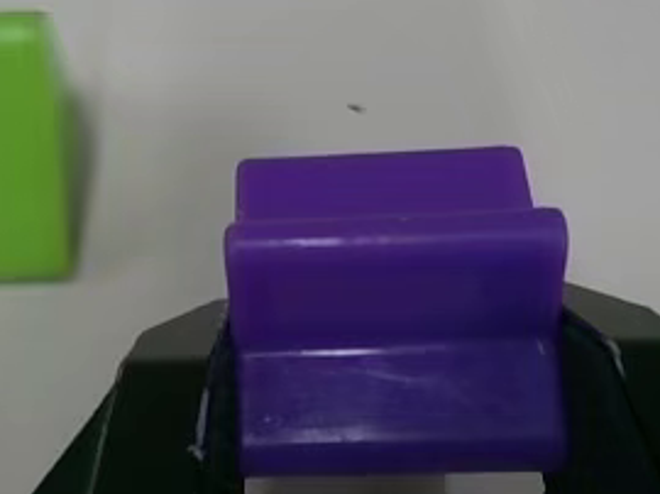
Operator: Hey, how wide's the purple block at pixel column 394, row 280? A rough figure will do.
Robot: 29 mm.
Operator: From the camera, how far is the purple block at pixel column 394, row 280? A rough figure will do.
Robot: 84 mm.
